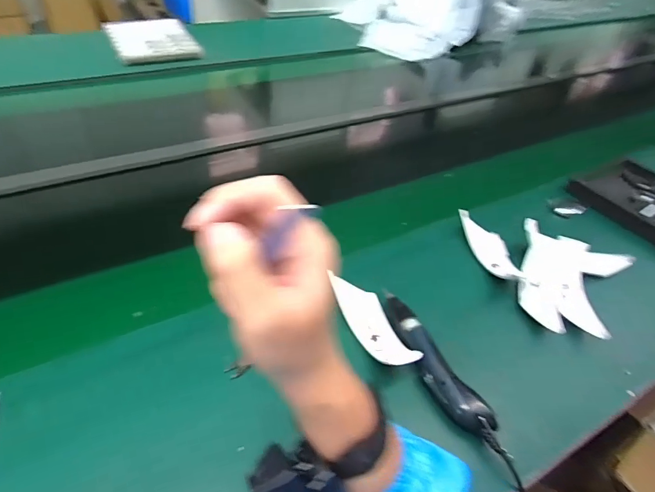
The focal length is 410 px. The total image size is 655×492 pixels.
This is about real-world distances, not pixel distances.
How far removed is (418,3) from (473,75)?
1.433ft

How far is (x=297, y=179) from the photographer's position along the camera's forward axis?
1.797 metres

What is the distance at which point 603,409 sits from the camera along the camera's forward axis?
576 mm

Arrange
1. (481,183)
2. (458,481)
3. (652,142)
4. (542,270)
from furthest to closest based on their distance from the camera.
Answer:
1. (652,142)
2. (481,183)
3. (542,270)
4. (458,481)

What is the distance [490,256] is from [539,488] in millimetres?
599

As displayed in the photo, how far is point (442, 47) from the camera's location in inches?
62.59

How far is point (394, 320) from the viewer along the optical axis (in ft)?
1.932

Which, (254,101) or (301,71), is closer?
(301,71)

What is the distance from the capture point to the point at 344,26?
67.28 inches

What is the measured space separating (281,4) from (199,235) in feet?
5.901

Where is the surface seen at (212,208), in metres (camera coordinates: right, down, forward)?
(-0.059, -0.019, 0.203)

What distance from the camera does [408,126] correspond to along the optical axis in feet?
7.285

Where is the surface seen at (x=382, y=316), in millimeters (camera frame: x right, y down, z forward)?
(79, 103, 596)

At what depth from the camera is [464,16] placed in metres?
1.601

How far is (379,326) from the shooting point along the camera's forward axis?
586 mm

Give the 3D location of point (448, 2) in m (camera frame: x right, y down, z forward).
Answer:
(0.465, -0.939, 1.608)

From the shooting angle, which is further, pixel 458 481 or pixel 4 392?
pixel 4 392

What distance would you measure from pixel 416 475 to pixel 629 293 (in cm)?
87.0

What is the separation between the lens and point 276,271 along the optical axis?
0.679 feet

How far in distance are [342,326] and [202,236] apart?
0.401 metres

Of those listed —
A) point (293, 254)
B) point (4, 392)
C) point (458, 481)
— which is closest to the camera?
point (293, 254)

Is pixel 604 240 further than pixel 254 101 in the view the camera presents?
No

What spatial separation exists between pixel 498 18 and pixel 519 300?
1474 mm
